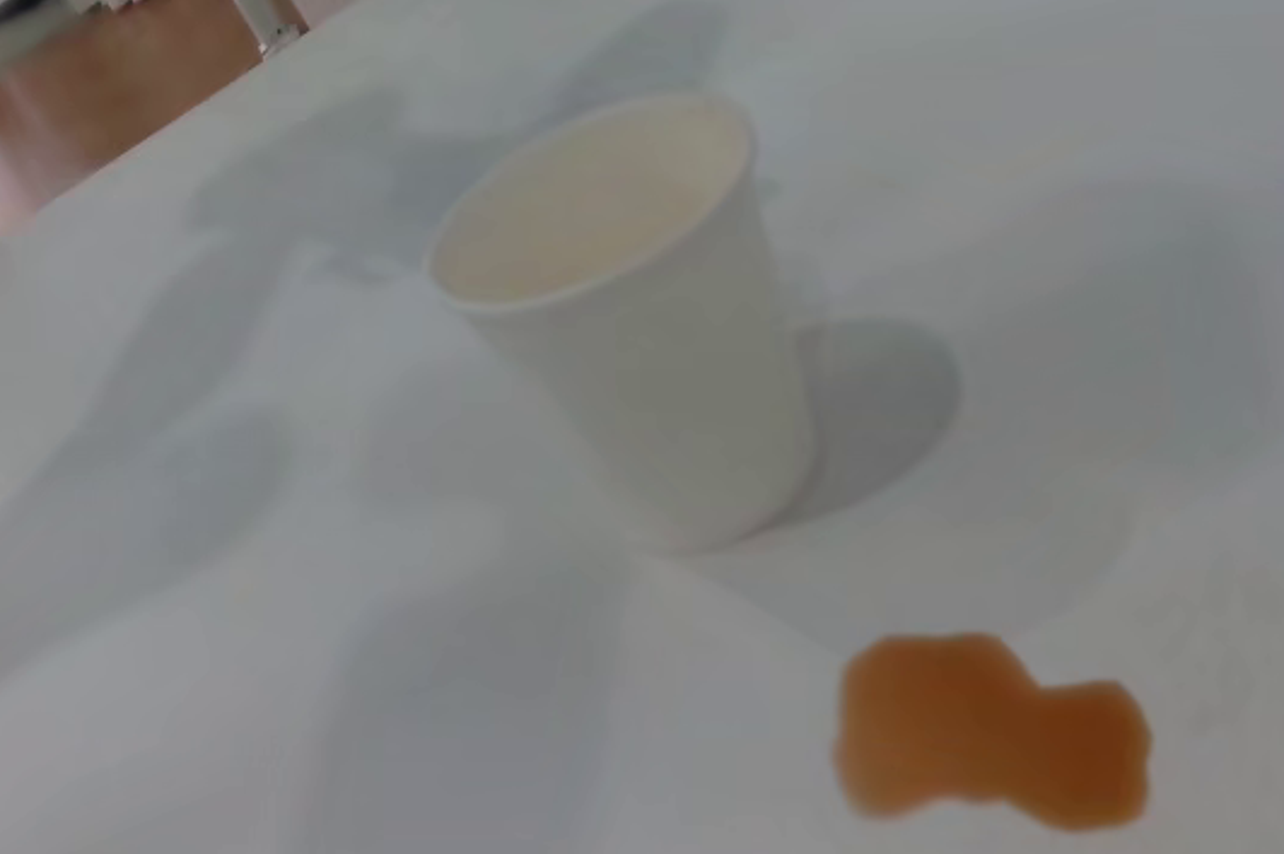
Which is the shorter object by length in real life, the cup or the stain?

the stain

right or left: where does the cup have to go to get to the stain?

right

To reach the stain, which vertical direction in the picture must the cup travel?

down

